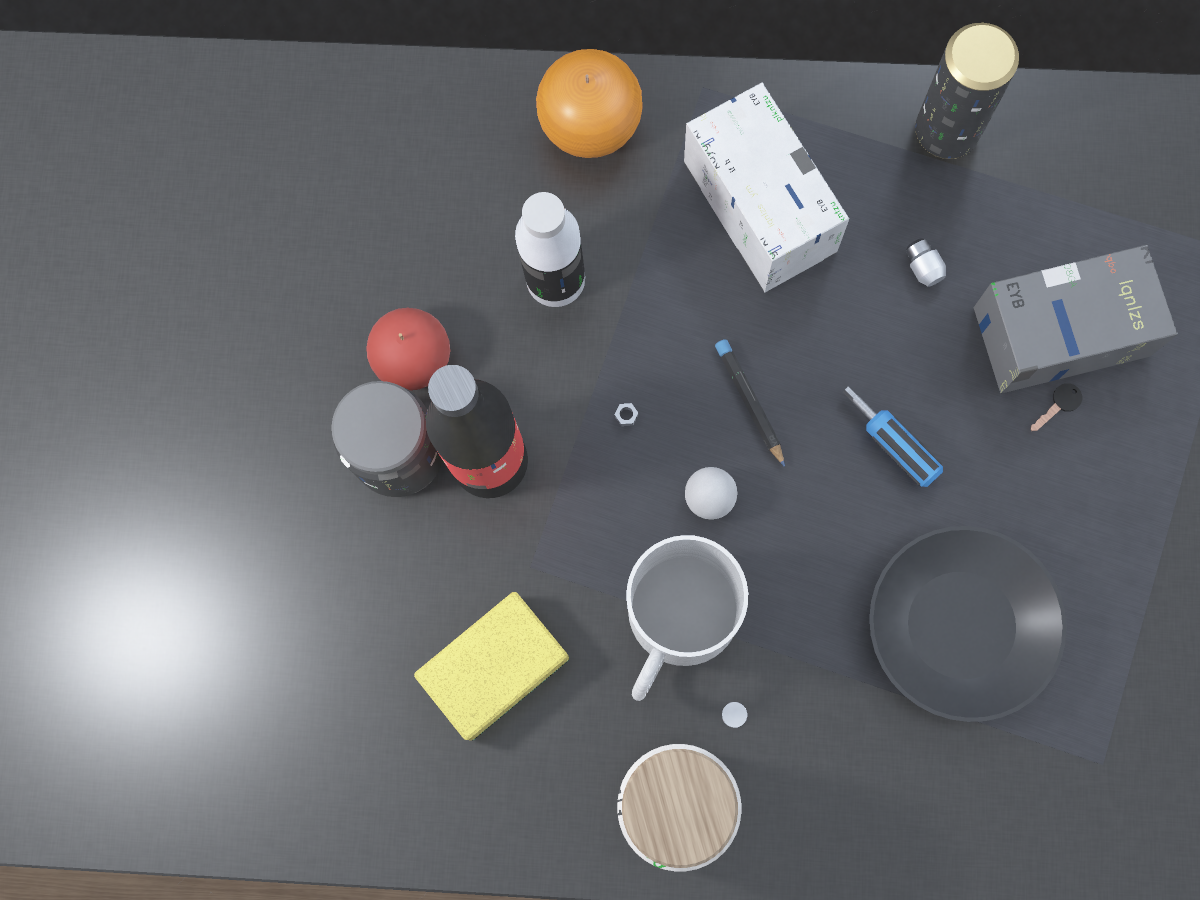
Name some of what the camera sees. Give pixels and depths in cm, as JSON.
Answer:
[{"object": "can", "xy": [966, 89], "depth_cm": 109.0}, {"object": "key", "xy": [1061, 403], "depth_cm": 116.5}]

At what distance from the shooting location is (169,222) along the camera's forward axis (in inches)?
48.12

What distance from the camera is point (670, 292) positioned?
1196 mm

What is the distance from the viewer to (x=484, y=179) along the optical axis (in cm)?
122.1

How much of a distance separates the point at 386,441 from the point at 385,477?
2.9 cm

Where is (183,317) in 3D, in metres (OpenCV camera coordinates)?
(-0.334, -0.106, 1.205)

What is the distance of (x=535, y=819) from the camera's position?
1.116 meters

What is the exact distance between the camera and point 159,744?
44.73 inches

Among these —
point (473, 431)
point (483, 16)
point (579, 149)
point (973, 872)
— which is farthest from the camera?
point (483, 16)

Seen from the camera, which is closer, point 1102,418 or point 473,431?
point 473,431

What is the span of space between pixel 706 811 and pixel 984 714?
23.8 centimetres

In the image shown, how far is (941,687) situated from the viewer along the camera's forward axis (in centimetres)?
111.7

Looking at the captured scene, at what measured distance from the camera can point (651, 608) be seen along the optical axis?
3.744 feet

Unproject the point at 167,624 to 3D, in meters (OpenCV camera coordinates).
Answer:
(-0.332, 0.134, 1.155)

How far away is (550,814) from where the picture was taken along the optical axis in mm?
1117

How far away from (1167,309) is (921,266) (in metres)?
0.184

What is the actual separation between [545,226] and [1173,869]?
0.651m

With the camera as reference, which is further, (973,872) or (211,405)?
(211,405)
